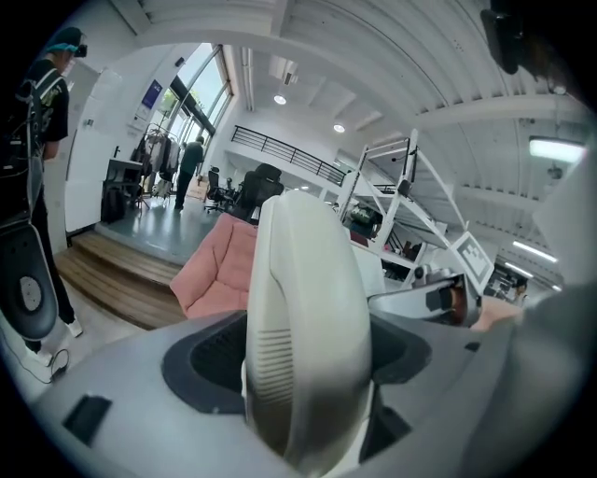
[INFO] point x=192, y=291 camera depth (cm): 59.6
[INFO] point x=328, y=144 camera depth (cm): 612.4
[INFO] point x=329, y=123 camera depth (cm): 566.8
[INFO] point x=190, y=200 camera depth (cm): 383.9
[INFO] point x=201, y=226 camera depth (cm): 226.6
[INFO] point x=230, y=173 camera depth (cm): 627.8
